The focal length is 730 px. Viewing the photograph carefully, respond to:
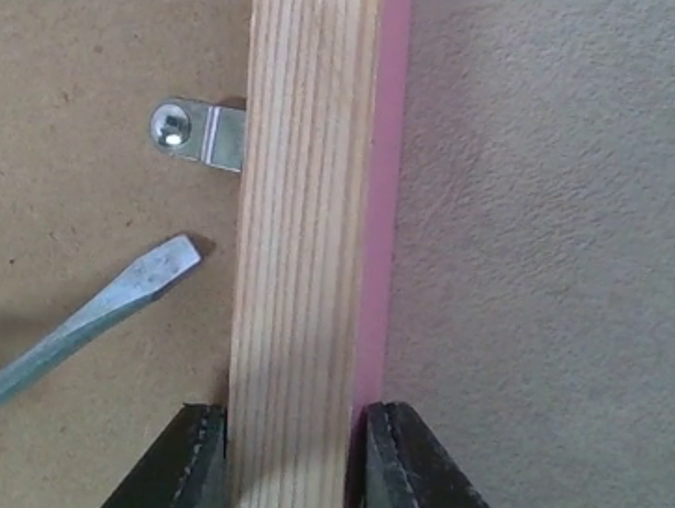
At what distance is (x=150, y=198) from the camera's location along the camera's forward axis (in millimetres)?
108

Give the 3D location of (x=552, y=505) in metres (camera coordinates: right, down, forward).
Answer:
(0.028, 0.033, 0.100)

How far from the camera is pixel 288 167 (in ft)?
0.275

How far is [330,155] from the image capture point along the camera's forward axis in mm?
83

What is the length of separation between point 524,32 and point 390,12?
0.019m

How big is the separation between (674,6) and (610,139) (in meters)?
0.018

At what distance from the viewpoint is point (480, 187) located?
97 mm

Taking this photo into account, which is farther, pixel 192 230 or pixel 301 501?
pixel 192 230

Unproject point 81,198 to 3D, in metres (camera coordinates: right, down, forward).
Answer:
(-0.040, -0.009, 0.111)

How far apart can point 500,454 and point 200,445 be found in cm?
4.2

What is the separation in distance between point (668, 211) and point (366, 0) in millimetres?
45

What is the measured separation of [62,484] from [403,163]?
75 mm

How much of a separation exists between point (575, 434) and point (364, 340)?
3.2 centimetres

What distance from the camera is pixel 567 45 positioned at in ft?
0.304

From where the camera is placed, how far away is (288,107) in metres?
0.083

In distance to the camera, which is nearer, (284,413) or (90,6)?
(284,413)

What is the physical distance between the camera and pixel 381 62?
84mm

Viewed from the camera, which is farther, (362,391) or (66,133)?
(66,133)

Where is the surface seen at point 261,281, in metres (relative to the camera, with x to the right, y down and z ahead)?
(-0.009, 0.003, 0.085)

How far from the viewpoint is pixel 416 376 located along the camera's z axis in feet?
0.336

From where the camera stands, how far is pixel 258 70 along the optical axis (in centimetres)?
8.4
